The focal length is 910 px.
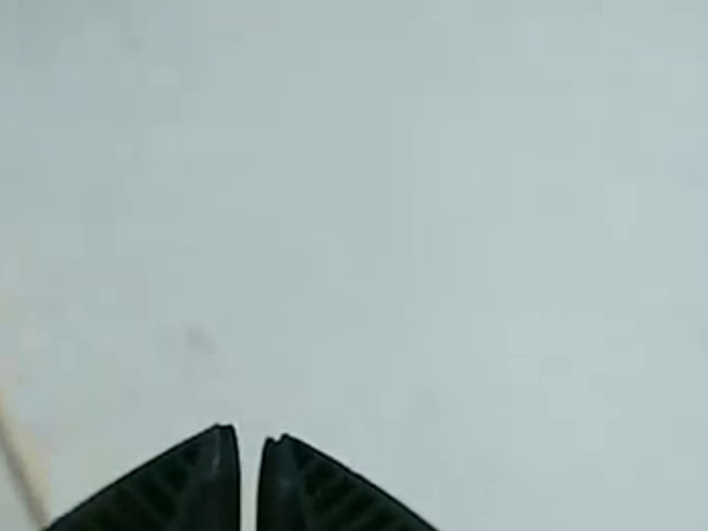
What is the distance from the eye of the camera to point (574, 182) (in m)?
0.356

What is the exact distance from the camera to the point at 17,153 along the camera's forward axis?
1.053ft

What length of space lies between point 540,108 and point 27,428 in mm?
230

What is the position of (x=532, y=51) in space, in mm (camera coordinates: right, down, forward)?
(73, -88, 392)

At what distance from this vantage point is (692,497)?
0.291 meters

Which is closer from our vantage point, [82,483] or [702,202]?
[82,483]

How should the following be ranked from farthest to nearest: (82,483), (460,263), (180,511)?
(460,263), (82,483), (180,511)

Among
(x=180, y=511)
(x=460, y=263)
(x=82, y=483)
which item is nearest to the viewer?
(x=180, y=511)

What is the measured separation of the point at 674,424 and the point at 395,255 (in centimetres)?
10.7

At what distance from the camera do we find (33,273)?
0.296 metres

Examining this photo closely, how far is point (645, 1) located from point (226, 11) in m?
0.185

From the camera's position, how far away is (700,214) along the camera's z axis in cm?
35.7

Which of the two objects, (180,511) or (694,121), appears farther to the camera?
(694,121)

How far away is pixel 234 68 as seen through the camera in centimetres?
36.0

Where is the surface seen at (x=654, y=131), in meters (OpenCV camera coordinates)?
(0.119, -0.053, 0.378)

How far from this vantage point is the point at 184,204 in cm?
32.1

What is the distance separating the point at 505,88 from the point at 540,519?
0.178 meters

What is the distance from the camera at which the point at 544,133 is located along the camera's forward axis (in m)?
0.367

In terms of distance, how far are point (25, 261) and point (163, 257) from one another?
0.148ft

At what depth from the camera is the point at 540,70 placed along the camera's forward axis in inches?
15.21

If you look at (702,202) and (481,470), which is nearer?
(481,470)

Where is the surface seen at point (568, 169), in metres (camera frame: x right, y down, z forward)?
(0.082, -0.036, 0.359)

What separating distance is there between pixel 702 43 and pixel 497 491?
0.234 metres
